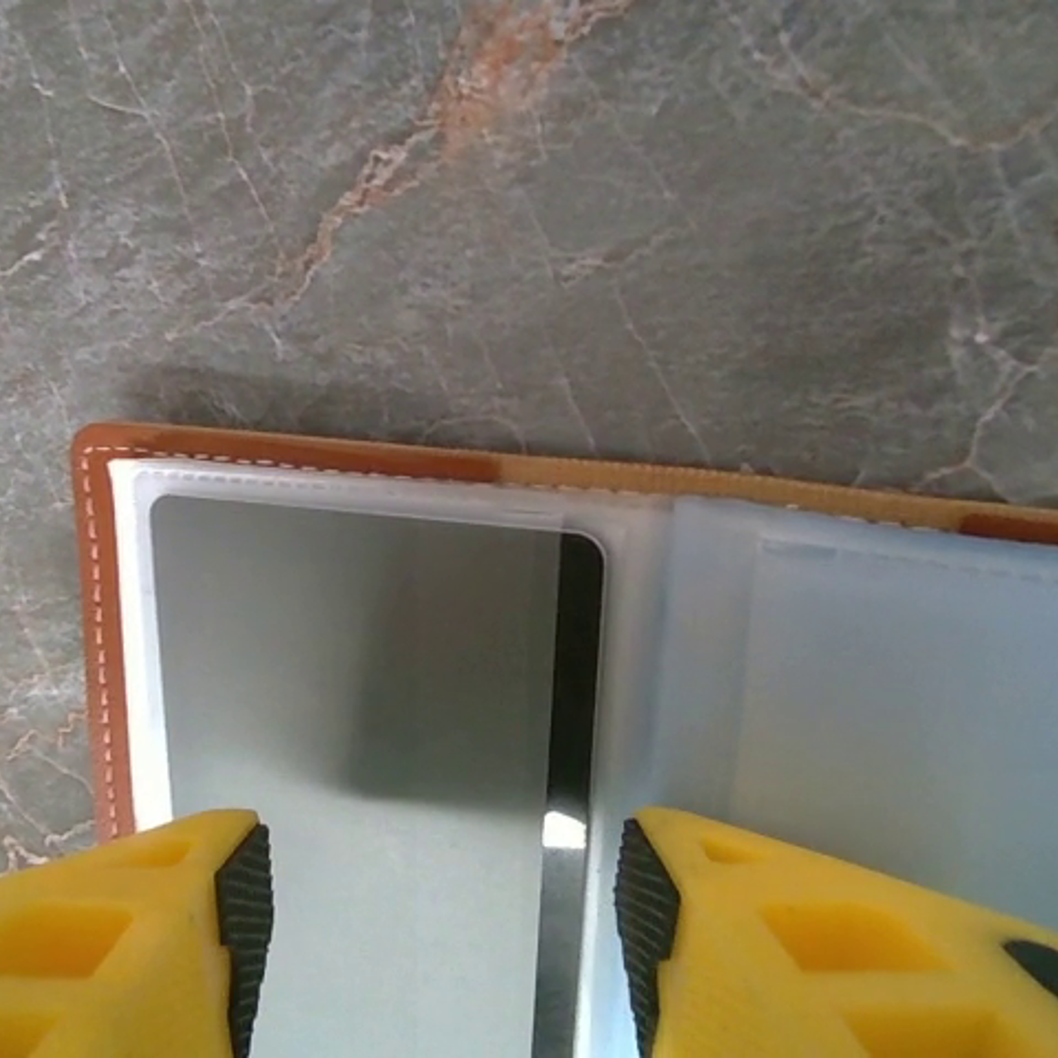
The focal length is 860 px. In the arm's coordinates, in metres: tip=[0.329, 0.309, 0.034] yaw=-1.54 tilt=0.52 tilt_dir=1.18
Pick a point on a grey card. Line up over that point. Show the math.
Grey card: pixel (344, 662)
Spot straight below the gripper: (463, 824)
Error right in the picture ≈ -0.014 m
Error up in the picture ≈ 0.017 m
Picture right, in the arm's axes = (cos(yaw), sin(yaw)) = (cos(-1.54), sin(-1.54)) = (0.031, -1.000)
Picture up, in the arm's axes = (-sin(yaw), cos(yaw)) = (1.000, 0.031)
Move = error right * picture right + error up * picture up = -0.014 * (0.031, -1.000) + 0.017 * (1.000, 0.031) = (0.017, 0.015) m
New position = tip + move = (0.329, 0.309) + (0.017, 0.015) = (0.346, 0.324) m
Length of the move = sqrt(0.017^2 + 0.015^2) = 0.023 m
Lined up already (within 0.02 m)? 0.023 >= 0.02, so no
